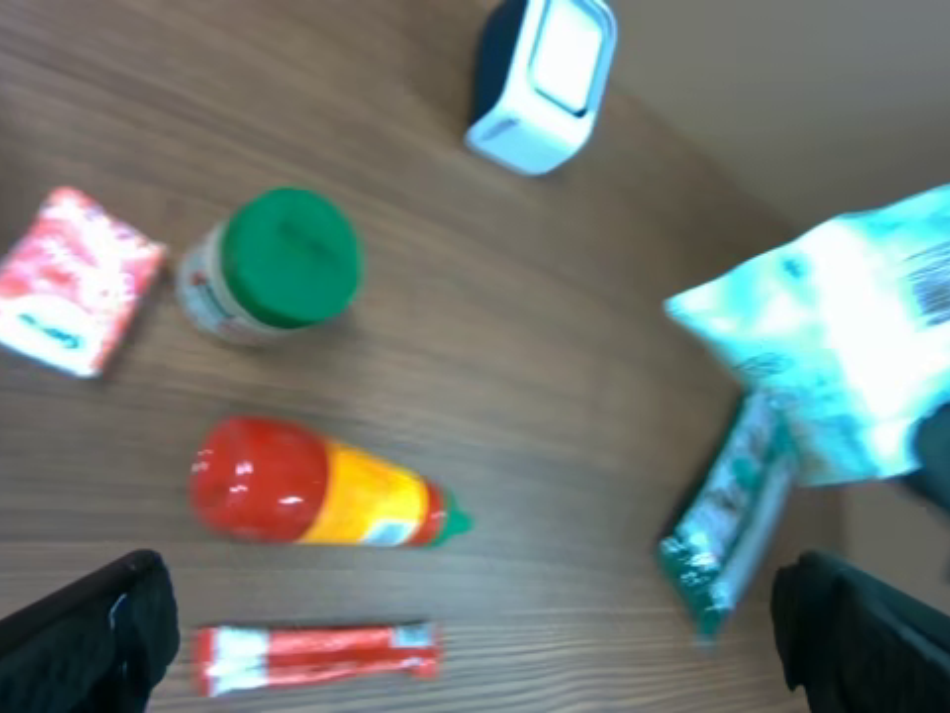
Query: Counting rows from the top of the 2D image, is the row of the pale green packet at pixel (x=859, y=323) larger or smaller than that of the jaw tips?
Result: The row number is smaller for the pale green packet at pixel (x=859, y=323).
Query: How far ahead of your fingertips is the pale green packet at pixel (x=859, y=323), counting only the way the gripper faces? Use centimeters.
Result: It's 9.0 centimeters.
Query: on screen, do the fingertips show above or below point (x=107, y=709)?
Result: In the image, the fingertips are above point (x=107, y=709).
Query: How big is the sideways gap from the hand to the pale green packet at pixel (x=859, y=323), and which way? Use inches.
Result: That's 4.1 inches to the right.
